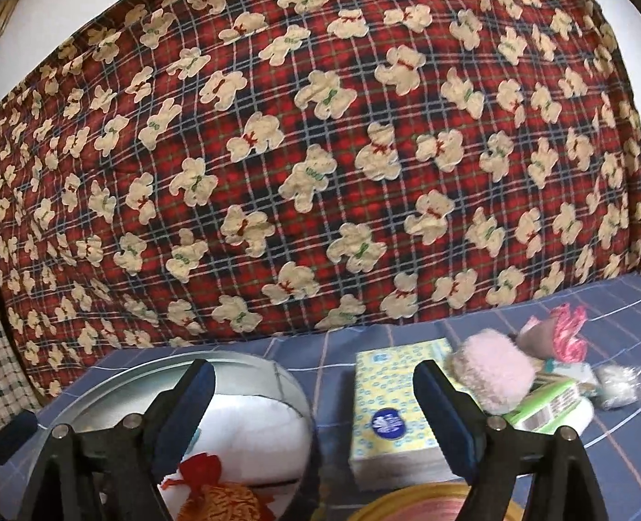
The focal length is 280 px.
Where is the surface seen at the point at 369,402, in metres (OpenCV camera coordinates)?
(0.037, 0.103, 0.186)

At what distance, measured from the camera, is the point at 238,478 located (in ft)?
0.51

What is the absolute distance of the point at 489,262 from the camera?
0.38 metres

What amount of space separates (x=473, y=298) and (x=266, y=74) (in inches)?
17.45

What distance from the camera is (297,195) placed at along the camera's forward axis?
353mm

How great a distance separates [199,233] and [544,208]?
0.54 m

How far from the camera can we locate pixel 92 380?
0.34m

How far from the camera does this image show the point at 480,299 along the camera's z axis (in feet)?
1.31

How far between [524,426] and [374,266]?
0.28 meters

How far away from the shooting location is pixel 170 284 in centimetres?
39.4

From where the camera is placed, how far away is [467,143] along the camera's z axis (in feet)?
1.09

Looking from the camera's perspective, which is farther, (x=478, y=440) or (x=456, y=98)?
(x=456, y=98)

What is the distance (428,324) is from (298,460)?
0.29 meters

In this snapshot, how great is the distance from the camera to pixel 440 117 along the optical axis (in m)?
0.33

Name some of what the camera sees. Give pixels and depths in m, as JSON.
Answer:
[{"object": "tissue pack", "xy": [388, 410], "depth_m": 0.172}, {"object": "pink pom-pom", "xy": [494, 374], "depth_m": 0.161}]

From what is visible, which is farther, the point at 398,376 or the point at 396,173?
the point at 396,173

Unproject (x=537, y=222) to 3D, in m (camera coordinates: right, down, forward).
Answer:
(0.352, -0.071, 0.360)

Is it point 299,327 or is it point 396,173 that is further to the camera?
point 299,327
